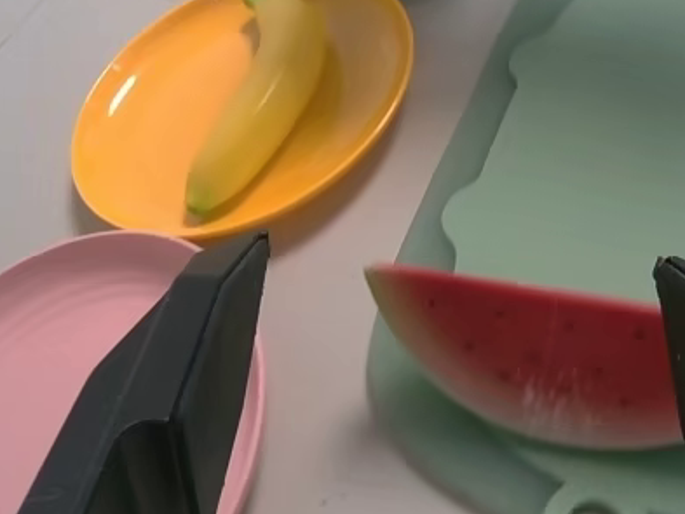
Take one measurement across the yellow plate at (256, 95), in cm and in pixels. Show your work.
True size ≈ 19.6 cm
Opposite edges: (77, 185), (408, 20)
Size in the image = √((408 − 77)² + (185 − 20)²) = 370 px
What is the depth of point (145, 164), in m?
0.38
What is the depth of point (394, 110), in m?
0.34
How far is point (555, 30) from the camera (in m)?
0.36
